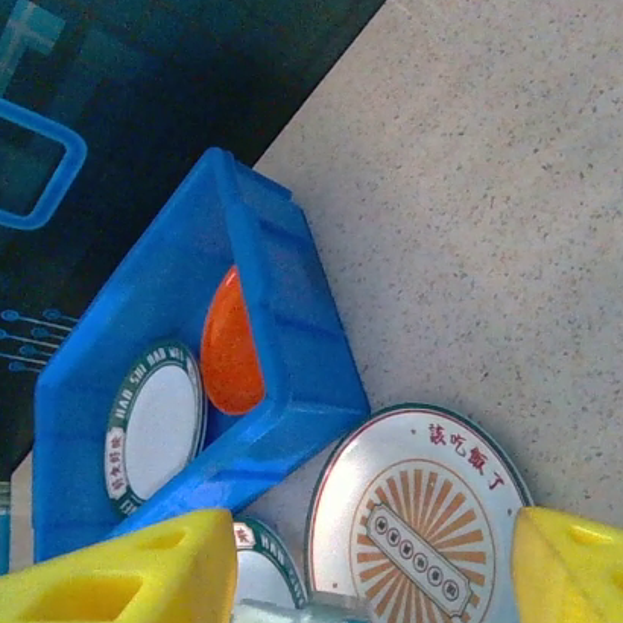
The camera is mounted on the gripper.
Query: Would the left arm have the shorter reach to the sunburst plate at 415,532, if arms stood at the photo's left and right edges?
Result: no
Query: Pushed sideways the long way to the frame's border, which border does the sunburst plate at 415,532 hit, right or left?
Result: left
